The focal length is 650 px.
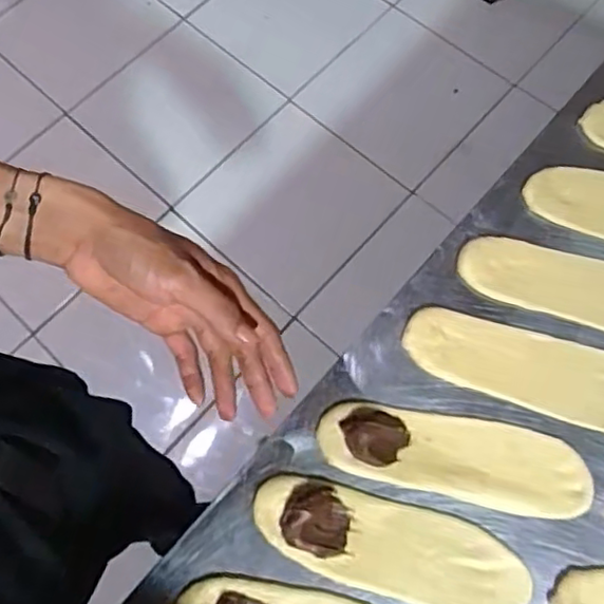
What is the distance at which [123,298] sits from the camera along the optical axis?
44.9 centimetres

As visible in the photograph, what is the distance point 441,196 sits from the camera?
1539 millimetres

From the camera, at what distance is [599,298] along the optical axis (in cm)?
55.5

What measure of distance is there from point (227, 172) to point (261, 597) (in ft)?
4.50

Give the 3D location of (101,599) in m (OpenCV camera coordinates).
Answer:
(-0.206, 0.306, 0.740)

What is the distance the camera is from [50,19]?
6.233 feet

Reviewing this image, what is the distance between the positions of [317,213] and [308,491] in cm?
120.6

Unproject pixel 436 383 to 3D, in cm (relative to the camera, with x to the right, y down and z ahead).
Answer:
(11.1, 6.7, 54.2)

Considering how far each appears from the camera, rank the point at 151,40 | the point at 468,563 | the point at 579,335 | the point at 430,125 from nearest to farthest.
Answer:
the point at 468,563, the point at 579,335, the point at 430,125, the point at 151,40

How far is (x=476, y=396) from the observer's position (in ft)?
1.76

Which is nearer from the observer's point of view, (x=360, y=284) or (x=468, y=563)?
(x=468, y=563)

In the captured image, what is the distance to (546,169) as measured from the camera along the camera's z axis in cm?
58.6

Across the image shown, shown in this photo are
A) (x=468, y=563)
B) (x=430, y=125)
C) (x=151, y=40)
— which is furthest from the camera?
(x=151, y=40)

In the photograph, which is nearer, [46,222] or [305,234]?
[46,222]

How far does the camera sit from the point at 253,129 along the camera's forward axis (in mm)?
1705

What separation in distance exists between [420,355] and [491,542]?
0.486 ft

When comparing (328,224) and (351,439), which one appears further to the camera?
(328,224)

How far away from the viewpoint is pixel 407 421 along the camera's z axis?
531 mm

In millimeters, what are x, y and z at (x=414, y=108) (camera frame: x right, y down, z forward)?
(293, -505, 1641)

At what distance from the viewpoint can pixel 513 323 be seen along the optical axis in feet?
1.82

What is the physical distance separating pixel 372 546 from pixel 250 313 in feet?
0.66

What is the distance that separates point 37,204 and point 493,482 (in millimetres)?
382

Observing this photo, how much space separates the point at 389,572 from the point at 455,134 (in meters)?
1.27
